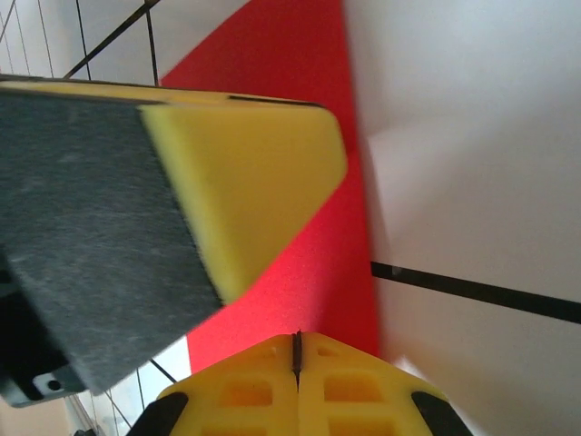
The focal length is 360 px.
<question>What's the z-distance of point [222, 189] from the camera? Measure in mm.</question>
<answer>It's about 58 mm away.</answer>
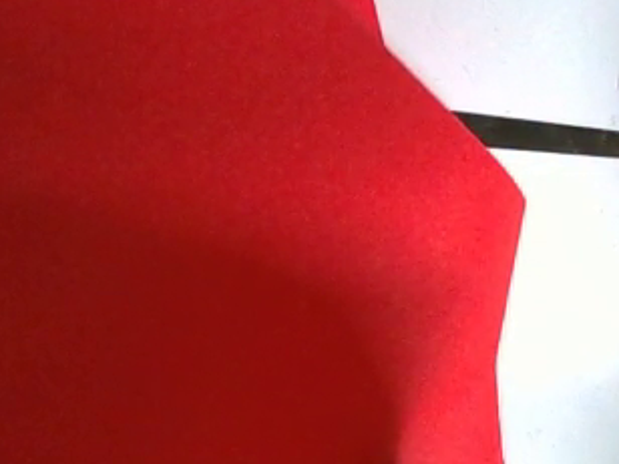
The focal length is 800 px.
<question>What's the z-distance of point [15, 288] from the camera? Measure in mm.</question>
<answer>It's about 65 mm away.</answer>
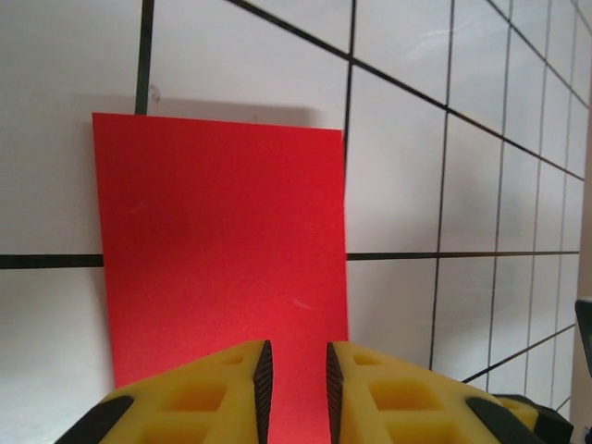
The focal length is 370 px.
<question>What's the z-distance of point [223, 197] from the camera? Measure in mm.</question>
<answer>It's about 131 mm away.</answer>
